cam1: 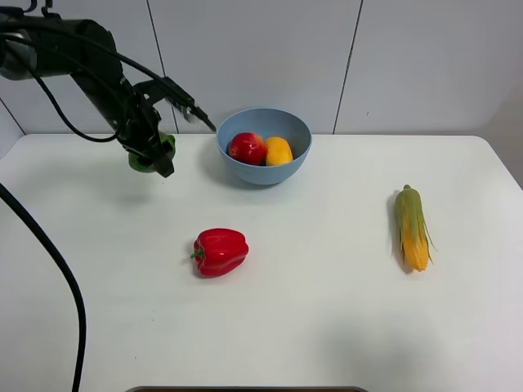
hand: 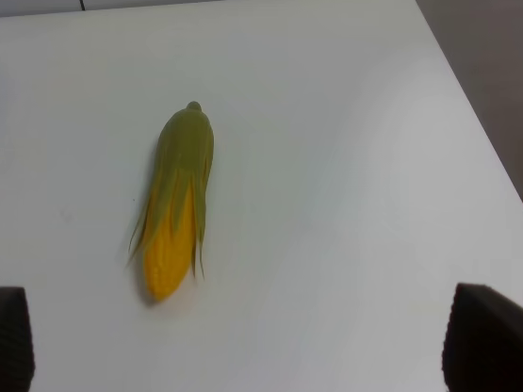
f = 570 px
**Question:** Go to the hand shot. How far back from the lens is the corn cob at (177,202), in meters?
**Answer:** 0.445 m

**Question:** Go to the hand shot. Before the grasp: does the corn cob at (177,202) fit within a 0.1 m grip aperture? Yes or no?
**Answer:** yes

